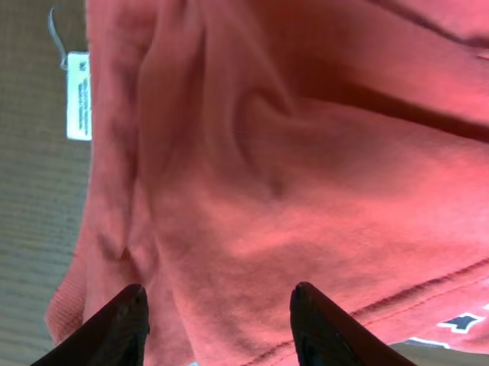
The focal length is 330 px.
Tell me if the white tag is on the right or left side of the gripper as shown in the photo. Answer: left
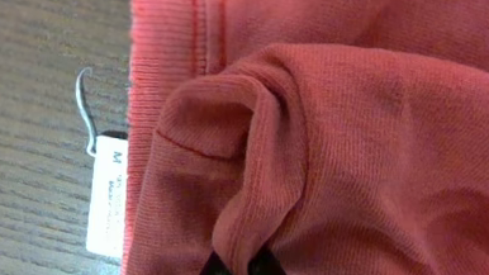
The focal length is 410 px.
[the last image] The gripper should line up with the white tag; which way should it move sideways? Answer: left
